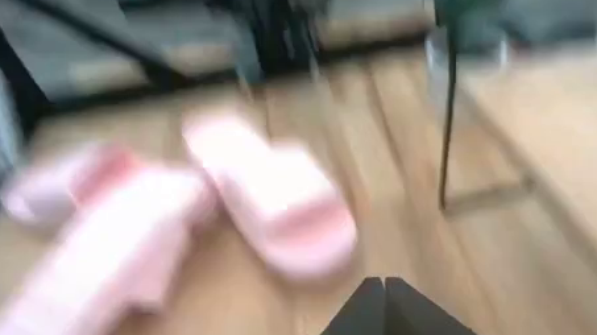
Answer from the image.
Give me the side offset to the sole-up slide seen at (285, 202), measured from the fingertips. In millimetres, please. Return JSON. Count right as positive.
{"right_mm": -61}
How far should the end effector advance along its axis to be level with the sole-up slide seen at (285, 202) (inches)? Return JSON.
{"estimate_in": 9.9}
